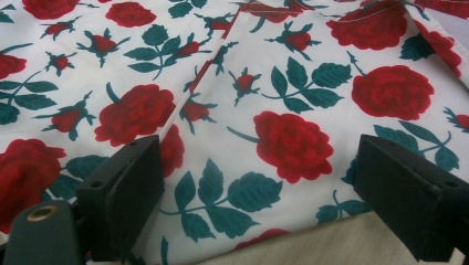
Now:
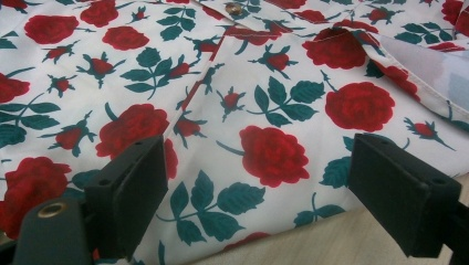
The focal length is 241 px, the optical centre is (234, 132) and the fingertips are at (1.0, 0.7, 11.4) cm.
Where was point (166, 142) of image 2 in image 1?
[171, 129]
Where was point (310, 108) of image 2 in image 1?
[334, 94]
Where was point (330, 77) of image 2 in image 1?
[357, 59]
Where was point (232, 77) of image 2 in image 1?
[247, 57]
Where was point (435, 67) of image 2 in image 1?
out of view
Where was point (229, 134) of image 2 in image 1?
[242, 119]
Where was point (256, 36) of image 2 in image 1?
[274, 12]
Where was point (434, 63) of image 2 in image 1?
out of view
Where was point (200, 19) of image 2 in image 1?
out of view
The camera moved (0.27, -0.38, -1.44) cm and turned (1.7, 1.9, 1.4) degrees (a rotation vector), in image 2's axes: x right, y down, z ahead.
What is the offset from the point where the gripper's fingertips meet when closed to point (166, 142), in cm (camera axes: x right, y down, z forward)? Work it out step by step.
Match in image 1: (171, 129)
Lens distortion: small
Corrected for the turn = (171, 129) rotated by (-1.7, -1.9, -1.4) degrees = (162, 138)
Parallax in x = 162 - 166 = -4 px, too small to triangulate
Estimated depth: about 12.6 cm
Right of the camera = (x - centre x) * depth / focal length = (166 - 234) * 12.6 / 241 = -3.6 cm
Down from the camera = (y - centre y) * depth / focal length = (142 - 132) * 12.6 / 241 = 0.5 cm
Offset = (right, down, depth) - fingertips = (-3.6, 0.5, 12.6) - (1.0, 0.7, 11.4) = (-4.6, -0.2, 1.2) cm
Is that point where the fingertips would close? maybe
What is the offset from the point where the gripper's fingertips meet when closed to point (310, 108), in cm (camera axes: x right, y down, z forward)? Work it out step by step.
Match in image 1: (334, 94)
Lens distortion: small
Corrected for the turn = (334, 94) rotated by (-1.7, -1.9, -1.4) degrees = (323, 99)
Parallax in x = 323 - 310 = 13 px
Pixels from centre = 323 - 234 = 89 px
Depth = (focal length * move right - pixels from centre * move ahead) / parallax = (241 * 0.27 - 89 * (-1.44)) / 13 = (65.07 - (-128.16)) / 13 = 193.23 / 13 = 14.9 cm
Right of the camera = (x - centre x) * depth / focal length = (310 - 234) * 14.9 / 241 = 4.7 cm
Down from the camera = (y - centre y) * depth / focal length = (108 - 132) * 14.9 / 241 = -1.5 cm
Offset = (right, down, depth) - fingertips = (4.7, -1.5, 14.9) - (1.0, 0.7, 11.4) = (3.7, -2.2, 3.5) cm
Is that point where the fingertips would close? no
